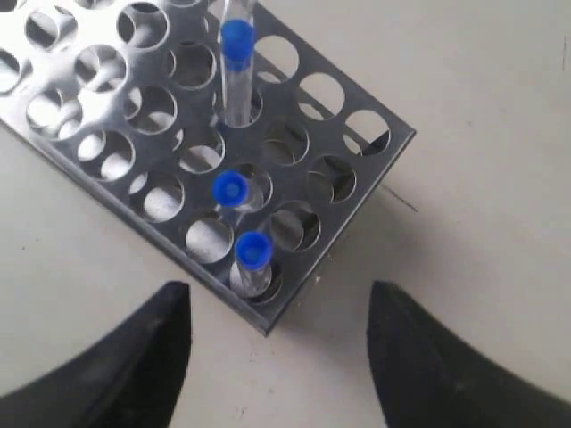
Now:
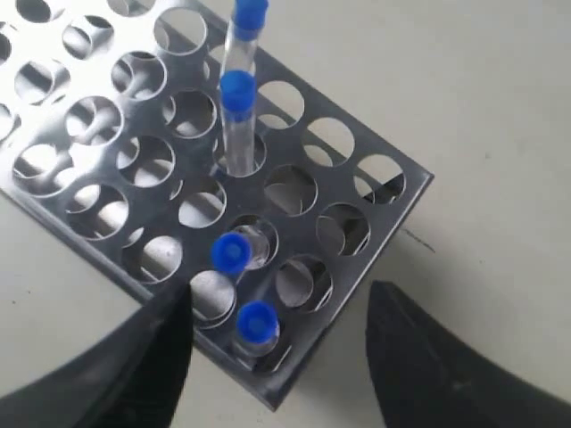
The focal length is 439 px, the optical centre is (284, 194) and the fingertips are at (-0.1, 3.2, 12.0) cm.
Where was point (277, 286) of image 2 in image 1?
[270, 232]
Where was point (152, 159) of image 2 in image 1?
[155, 108]
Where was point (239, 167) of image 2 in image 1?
[237, 117]
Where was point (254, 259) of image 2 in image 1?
[250, 203]
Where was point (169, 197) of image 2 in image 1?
[171, 146]
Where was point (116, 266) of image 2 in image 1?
[124, 205]
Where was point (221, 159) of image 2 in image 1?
[220, 112]
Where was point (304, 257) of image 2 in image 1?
[296, 206]
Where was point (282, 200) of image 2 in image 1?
[276, 154]
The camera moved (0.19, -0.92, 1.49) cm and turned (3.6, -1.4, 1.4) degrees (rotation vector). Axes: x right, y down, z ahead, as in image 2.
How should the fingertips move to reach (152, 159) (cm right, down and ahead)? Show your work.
Match in image 1: (155, 108)
Lens distortion: small
Without the rotation = (155, 108) rotated by (-3.6, 1.4, -1.4) degrees = (166, 140)
Parallax in y = 140 − 159 = -19 px
Pixels from centre = 140 − 194 = -54 px
Depth = (focal length × move down − pixels from centre × move ahead) / parallax = (439 × (-0.92) − (-54) × 1.49) / (-19) = (-403.88 − (-80.46)) / (-19) = -323.42 / (-19) = 17.0 cm
Right of the camera = (x − centre x) × depth / focal length = (152 − 284) × 17.0 / 439 = -5.1 cm
Down from the camera = (y − centre y) × depth / focal length = (159 − 194) × 17.0 / 439 = -1.4 cm
From the fingertips = (right, down, depth) − fingertips = (-5.1, -1.4, 17.0) − (-0.1, 3.2, 12.0) = (-5.0, -4.6, 5.0) cm
Would the fingertips close on that exact spot? no
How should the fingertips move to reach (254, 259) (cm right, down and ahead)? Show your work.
Match in image 1: (250, 203)
Lens distortion: small
Without the rotation = (250, 203) rotated by (-3.6, 1.4, -1.4) degrees = (261, 231)
Parallax in y = 231 − 259 = -28 px
Pixels from centre = 231 − 194 = 37 px
Depth = (focal length × move down − pixels from centre × move ahead) / parallax = (439 × (-0.92) − 37 × 1.49) / (-28) = (-403.88 − 55.13) / (-28) = -459.01 / (-28) = 16.4 cm
Right of the camera = (x − centre x) × depth / focal length = (254 − 284) × 16.4 / 439 = -1.1 cm
Down from the camera = (y − centre y) × depth / focal length = (259 − 194) × 16.4 / 439 = 2.4 cm
From the fingertips = (right, down, depth) − fingertips = (-1.1, 2.4, 16.4) − (-0.1, 3.2, 12.0) = (-1.0, -0.8, 4.4) cm
Would the fingertips close on that exact spot? no
